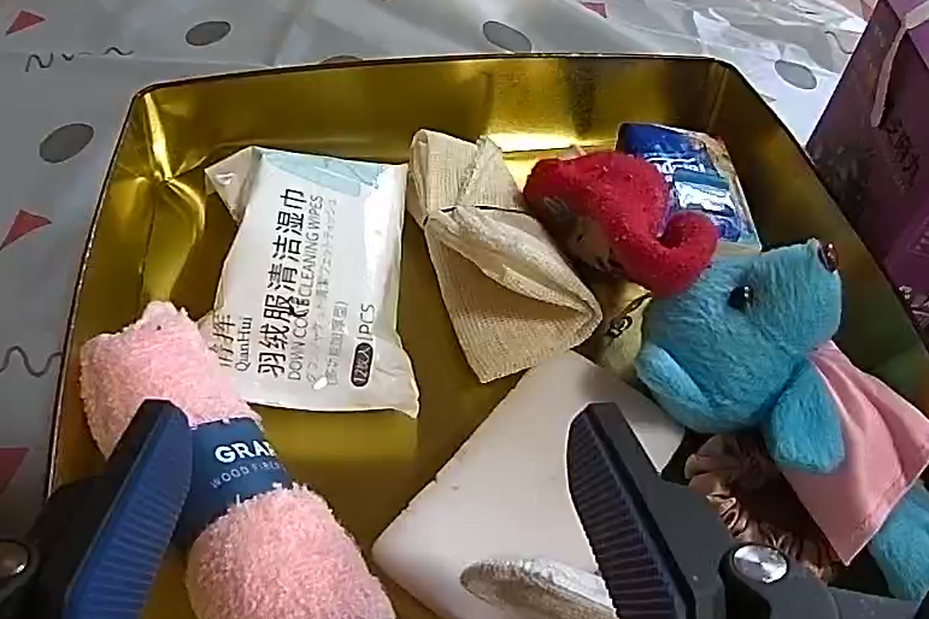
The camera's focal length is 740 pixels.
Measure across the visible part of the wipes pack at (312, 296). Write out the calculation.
True span ≈ 9.3 cm
Edge pixels: (309, 411), (316, 155)
Apparent span = sqrt((316 - 309)^2 + (411 - 155)^2) = 256 px
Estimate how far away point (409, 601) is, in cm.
20.1
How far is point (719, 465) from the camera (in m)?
0.207
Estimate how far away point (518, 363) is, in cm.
24.1
